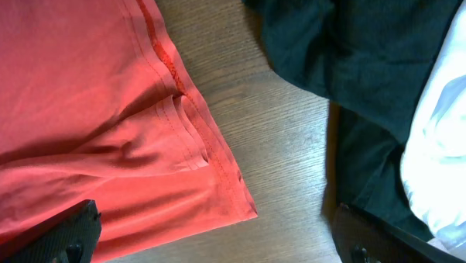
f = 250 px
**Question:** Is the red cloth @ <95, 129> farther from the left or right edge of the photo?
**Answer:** Right

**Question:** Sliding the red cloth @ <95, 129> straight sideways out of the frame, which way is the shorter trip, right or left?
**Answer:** Left

